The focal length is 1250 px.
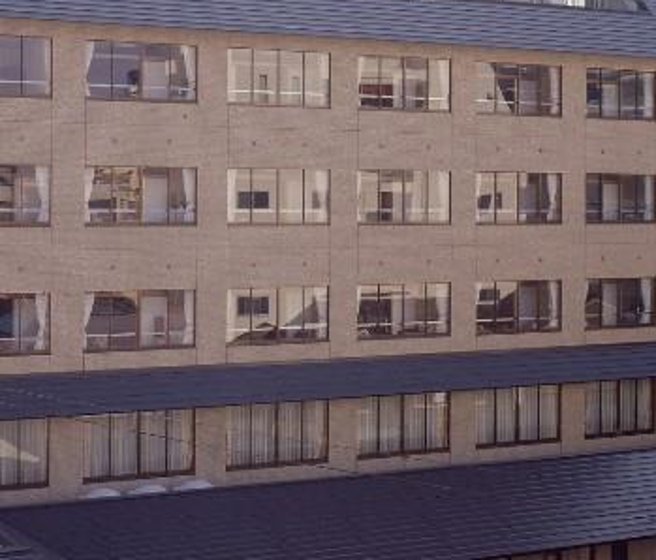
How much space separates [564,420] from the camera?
3599cm

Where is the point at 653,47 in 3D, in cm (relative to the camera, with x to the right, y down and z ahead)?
(925, -666, 3662)

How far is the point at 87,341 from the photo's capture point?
29.0 metres

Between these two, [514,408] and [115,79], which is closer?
[115,79]

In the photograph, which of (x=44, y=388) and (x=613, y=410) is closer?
(x=44, y=388)

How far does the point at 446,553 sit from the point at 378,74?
1225cm

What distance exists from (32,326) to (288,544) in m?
7.63

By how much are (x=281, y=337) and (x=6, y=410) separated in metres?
7.35

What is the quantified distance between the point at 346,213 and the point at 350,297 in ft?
7.17

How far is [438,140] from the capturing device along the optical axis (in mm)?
33696

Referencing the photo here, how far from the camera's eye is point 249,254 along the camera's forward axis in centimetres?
3101

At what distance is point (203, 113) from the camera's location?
30266 mm

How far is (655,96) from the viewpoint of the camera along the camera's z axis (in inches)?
1478

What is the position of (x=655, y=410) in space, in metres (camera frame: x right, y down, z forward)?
(9.53, 3.81, 37.93)

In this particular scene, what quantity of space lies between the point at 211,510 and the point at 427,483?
618 cm

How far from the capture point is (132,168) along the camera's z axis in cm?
2940

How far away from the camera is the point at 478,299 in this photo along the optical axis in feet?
114

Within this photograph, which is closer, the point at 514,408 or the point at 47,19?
the point at 47,19

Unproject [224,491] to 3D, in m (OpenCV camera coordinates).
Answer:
(-2.47, 5.03, 29.84)

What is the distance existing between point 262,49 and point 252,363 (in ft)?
25.7

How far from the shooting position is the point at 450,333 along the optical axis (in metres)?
34.2
